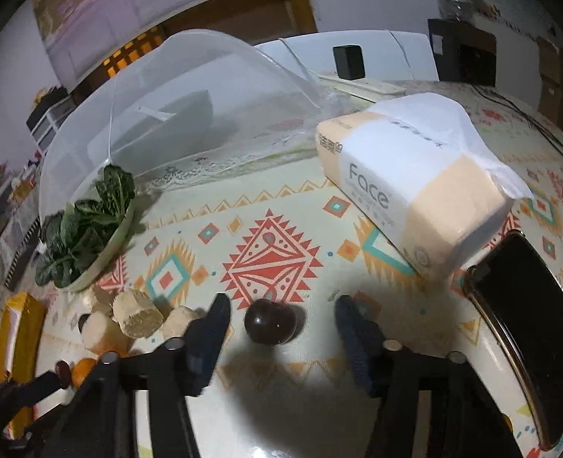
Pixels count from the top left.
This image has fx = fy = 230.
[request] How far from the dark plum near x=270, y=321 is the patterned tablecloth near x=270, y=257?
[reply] 62 mm
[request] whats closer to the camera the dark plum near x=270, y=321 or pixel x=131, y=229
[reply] the dark plum near x=270, y=321
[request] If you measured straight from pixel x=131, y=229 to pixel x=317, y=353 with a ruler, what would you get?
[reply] 257 mm
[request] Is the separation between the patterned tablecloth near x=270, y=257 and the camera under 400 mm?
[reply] yes
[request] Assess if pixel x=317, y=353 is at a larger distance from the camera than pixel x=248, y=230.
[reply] no
